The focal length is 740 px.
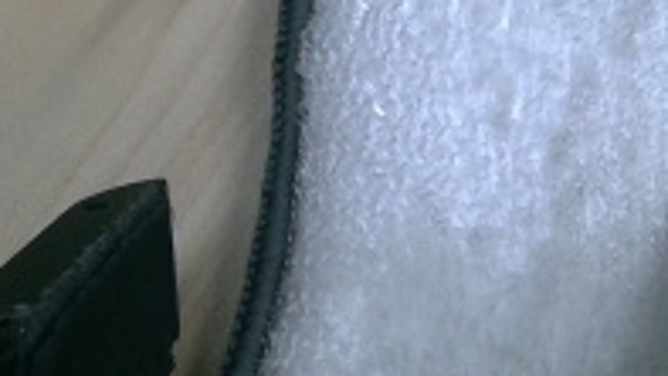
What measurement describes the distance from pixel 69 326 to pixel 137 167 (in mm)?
53

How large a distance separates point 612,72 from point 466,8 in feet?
0.08

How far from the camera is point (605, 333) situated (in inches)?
3.67

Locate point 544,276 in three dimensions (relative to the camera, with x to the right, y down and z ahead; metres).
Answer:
(0.028, 0.012, 0.096)

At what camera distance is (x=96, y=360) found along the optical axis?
7.1 centimetres

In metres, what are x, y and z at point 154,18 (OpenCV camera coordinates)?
(-0.030, -0.029, 0.127)

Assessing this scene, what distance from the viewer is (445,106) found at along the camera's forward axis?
105 mm

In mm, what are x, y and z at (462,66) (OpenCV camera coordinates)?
(19, -18, 109)

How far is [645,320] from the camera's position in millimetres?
94

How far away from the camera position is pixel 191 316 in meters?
0.11

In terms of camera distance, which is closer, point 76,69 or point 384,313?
point 384,313

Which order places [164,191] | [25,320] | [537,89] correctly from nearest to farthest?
[25,320] → [164,191] → [537,89]

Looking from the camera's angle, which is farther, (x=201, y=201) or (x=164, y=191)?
(x=201, y=201)

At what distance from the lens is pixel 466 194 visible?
0.10 m

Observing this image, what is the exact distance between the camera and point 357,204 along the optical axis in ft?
0.32

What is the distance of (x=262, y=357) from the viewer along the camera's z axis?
0.10 m

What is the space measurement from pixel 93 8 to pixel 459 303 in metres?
0.08

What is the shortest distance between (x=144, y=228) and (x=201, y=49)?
53 mm

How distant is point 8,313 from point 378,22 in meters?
0.07

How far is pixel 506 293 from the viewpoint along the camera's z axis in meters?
0.10

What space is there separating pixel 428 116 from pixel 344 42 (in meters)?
0.02

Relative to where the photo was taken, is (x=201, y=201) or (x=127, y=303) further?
(x=201, y=201)

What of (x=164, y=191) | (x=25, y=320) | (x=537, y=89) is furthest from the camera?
(x=537, y=89)
